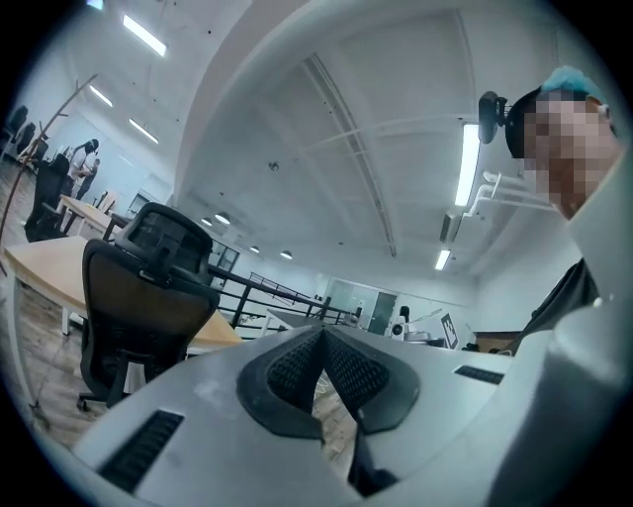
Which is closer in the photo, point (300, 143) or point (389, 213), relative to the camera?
point (300, 143)

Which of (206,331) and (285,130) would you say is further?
(285,130)

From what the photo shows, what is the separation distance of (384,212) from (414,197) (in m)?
0.761

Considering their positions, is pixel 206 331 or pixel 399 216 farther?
pixel 399 216

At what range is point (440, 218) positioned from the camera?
263.7 cm

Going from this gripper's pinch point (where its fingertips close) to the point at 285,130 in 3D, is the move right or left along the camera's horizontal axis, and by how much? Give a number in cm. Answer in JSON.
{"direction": "left", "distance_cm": 61.2}

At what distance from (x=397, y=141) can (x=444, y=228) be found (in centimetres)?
160.0

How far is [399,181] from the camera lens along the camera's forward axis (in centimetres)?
237.3

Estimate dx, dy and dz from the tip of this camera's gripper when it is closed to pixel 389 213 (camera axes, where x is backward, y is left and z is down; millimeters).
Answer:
(-3154, -1628, -977)

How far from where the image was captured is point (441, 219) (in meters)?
2.646

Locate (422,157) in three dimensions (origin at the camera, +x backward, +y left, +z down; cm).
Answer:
(-176.7, -155.8, -143.1)

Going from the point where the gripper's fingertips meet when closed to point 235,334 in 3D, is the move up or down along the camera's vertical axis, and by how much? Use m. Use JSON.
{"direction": "down", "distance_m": 0.417}

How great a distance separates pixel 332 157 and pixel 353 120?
2.854 feet

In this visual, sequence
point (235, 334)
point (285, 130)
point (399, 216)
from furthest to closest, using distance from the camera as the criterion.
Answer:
1. point (399, 216)
2. point (285, 130)
3. point (235, 334)

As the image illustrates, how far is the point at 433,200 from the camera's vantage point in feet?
7.715

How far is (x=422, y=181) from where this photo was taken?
7.017 ft

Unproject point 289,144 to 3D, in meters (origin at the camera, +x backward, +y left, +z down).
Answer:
(-2.458, 0.571, -2.072)

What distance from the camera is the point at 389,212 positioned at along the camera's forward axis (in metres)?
3.229

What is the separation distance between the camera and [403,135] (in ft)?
5.268

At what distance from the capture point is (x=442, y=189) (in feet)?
6.750

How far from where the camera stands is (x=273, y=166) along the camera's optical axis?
91.54 inches

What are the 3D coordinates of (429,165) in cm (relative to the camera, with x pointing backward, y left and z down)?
(-182.0, -171.3, -135.1)

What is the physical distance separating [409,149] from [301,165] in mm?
2094

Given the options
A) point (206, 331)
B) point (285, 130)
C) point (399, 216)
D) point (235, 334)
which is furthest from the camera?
point (399, 216)

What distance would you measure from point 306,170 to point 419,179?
224.1cm

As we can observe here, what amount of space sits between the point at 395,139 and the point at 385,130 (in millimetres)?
196

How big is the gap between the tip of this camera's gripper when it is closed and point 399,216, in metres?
3.718
